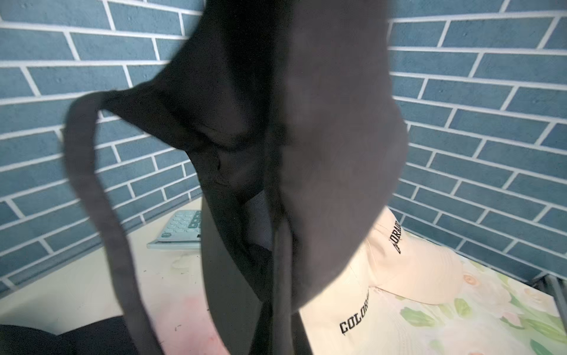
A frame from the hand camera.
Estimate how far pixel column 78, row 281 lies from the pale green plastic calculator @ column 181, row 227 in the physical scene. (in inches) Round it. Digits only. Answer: 7
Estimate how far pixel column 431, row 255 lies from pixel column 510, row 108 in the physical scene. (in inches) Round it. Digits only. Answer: 11
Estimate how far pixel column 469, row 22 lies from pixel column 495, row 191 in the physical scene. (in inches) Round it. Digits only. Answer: 12
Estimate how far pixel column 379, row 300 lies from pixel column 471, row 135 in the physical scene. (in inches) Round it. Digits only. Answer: 14
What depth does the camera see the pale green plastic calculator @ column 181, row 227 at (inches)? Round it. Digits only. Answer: 16
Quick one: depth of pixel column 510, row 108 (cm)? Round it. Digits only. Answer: 34
